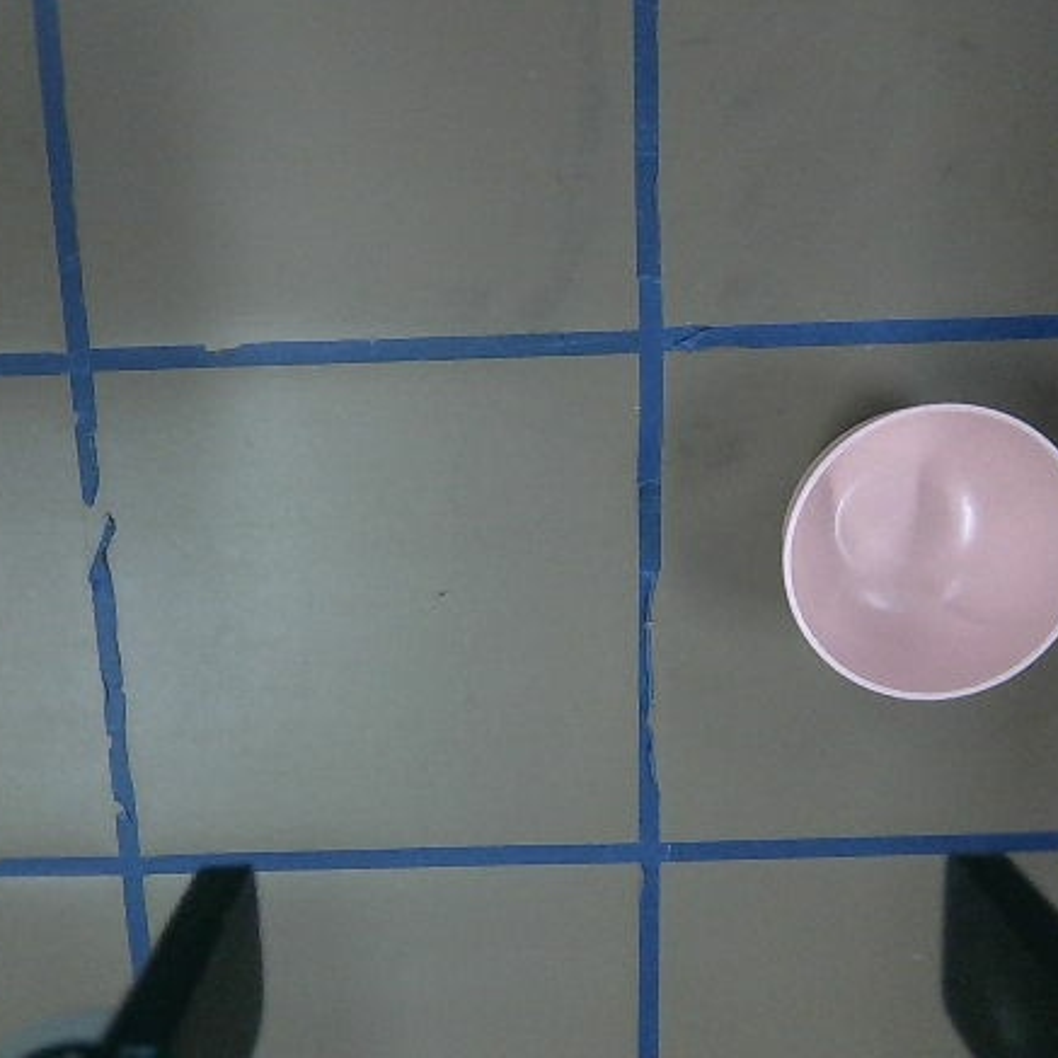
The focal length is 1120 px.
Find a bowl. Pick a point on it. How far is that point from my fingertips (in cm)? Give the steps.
Where the fingertips would meet: pixel (594, 885), depth ≈ 16.0 cm
Bowl: pixel (938, 526), depth ≈ 48.9 cm
Forward = object depth - fingertip depth = 48.9 - 16.0 = 32.9 cm
Right of the fingertips ≈ 17.4 cm
Down from the fingertips ≈ -3.8 cm
Distance = √(forward² + right² + down²) = √(32.9² + 17.4² + (-3.8)²) = 37.4 cm
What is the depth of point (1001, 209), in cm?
46.5
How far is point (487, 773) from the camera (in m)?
0.518
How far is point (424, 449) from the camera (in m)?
0.487
